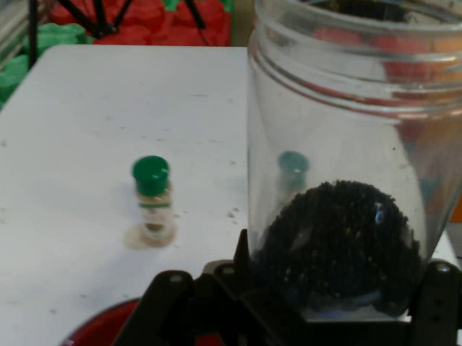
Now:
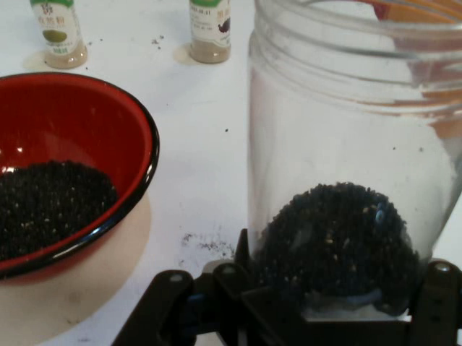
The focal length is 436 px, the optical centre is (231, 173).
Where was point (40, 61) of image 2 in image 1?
[137, 237]
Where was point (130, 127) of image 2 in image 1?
out of view
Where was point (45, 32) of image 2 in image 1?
[146, 224]
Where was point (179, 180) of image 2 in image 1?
out of view
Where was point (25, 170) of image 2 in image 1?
out of view
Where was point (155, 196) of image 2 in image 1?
out of view
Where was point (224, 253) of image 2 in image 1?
out of view
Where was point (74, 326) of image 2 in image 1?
out of view
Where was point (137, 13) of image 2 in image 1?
[212, 180]
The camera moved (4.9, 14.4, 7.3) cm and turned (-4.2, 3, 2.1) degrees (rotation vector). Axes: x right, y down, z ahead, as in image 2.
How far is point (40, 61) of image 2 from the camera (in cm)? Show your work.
Same point in image 1: (137, 237)
Lens distortion: small
With the camera's turn undone = (137, 237) rotated by (4.2, -3, -2.1) degrees = (116, 209)
Parallax in y = 209 - 61 = 148 px
Pixels from centre = 209 - 173 = 36 px
Depth = (focal length * move down - pixels from centre * move ahead) / parallax = (436 * 14.4 - 36 * 7.3) / 148 = (6278.4 - 262.8) / 148 = 6015.6 / 148 = 40.6 cm
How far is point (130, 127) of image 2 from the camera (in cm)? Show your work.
Same point in image 1: out of view, so can't triangulate
Depth by eye ≈ 26.7 cm
